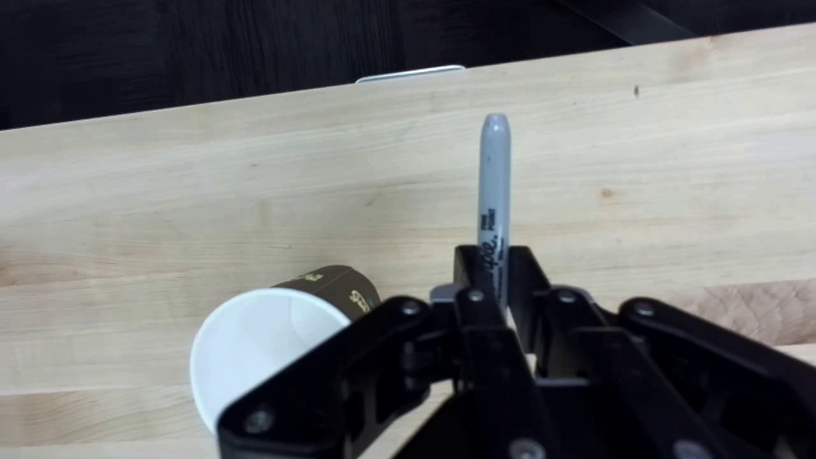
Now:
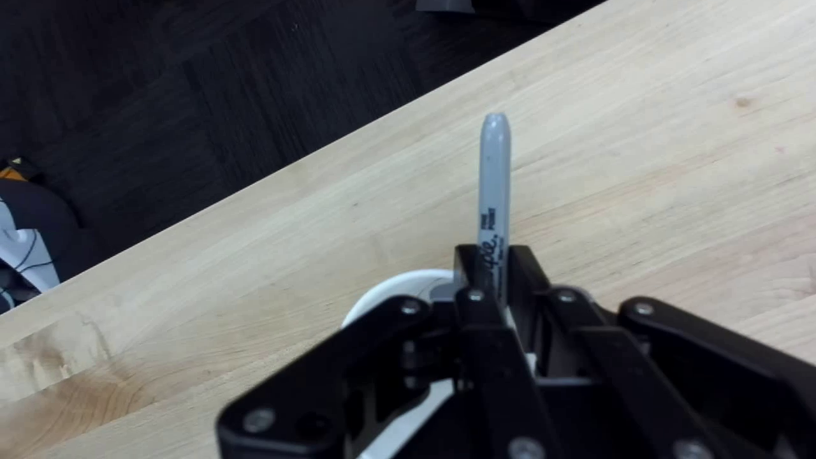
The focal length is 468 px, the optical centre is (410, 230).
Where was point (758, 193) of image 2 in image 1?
[588, 270]
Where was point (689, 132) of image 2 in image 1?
[557, 203]
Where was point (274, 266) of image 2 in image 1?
[161, 197]
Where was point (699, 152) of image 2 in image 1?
[558, 221]
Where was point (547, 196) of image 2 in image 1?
[427, 216]
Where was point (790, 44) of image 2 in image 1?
[660, 158]
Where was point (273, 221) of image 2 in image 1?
[170, 153]
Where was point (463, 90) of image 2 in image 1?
[384, 93]
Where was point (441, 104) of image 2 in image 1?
[360, 99]
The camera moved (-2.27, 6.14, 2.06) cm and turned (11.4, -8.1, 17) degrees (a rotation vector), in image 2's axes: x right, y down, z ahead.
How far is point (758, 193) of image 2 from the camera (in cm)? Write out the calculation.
Same point in image 1: (588, 270)
Lens distortion: small
With the camera's turn undone = (588, 270) rotated by (-11.4, 8.1, -17) degrees = (693, 301)
Shift in y = 301 - 193 = 108 px
Pixels from centre = 301 - 230 = 71 px
Depth = (focal length * move down - pixels from centre * move ahead) / shift = (468 * 6.14 - 71 * 2.06) / 108 = (2873.52 - 146.26) / 108 = 2727.26 / 108 = 25.3 cm
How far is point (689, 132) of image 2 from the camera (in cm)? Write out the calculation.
Same point in image 1: (557, 203)
Lens distortion: small
With the camera's turn undone = (557, 203) rotated by (-11.4, 8.1, -17) degrees = (631, 242)
Shift in y = 242 - 132 = 110 px
Pixels from centre = 242 - 230 = 12 px
Depth = (focal length * move down - pixels from centre * move ahead) / shift = (468 * 6.14 - 12 * 2.06) / 110 = (2873.52 - 24.72) / 110 = 2848.8 / 110 = 25.9 cm
